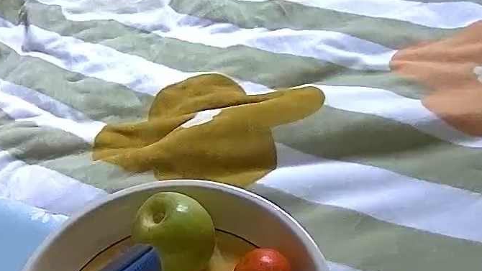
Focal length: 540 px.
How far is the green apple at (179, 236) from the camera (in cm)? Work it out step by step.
Actual size ≈ 5.4 cm
Edges: (149, 198), (204, 268)
Size in the image = √((204 - 149)² + (268 - 198)²) = 89 px
Depth = focal length · actual size / size in the image = 540 · 5.4 / 89 = 32.8 cm
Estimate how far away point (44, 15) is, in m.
0.941
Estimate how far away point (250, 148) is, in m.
0.651
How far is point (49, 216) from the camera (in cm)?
37.3
